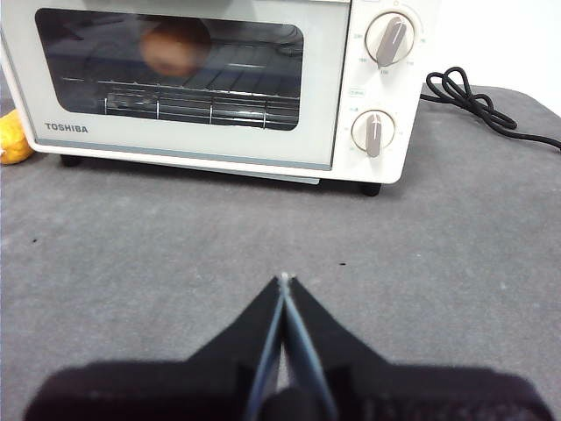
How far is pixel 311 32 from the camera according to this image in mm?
304

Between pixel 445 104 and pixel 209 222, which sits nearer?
pixel 209 222

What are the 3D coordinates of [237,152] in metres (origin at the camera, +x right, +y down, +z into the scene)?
(-0.047, -0.054, 0.371)

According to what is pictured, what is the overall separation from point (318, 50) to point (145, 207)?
204 millimetres

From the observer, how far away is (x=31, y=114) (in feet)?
1.208

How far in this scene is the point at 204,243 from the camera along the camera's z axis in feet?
1.070

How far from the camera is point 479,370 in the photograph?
0.191 feet

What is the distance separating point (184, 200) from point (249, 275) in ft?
0.392

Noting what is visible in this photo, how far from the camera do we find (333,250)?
1.076 feet

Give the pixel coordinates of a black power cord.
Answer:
(469, 98)

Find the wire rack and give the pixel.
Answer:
[188,107]

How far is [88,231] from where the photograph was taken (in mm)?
330

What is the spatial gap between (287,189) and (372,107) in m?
0.121

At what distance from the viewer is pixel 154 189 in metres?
0.387

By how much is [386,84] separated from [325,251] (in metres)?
0.143

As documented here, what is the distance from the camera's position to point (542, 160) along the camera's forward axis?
494 mm

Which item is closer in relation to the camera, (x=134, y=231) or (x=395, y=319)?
(x=395, y=319)

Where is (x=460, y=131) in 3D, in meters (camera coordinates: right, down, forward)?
(0.245, -0.111, 0.561)

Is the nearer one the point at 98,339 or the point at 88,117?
the point at 98,339
